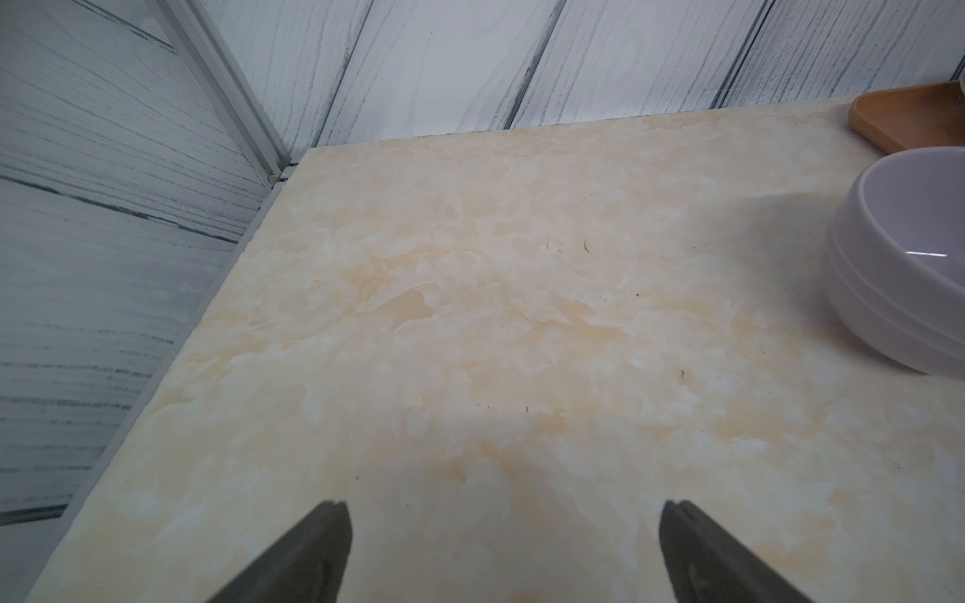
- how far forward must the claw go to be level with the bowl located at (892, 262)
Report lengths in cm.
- Counting only the direction the gripper points, the bowl is ahead of the jaw tips by 7.0 cm.
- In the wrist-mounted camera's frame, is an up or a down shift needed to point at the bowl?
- To face the bowl head-on, the arm should shift in its camera frame up.
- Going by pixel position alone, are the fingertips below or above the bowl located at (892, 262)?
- In the picture, the fingertips are below the bowl located at (892, 262).
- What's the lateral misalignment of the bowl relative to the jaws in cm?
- The left/right gap between the gripper fingers and the bowl measures 16.2 cm right.
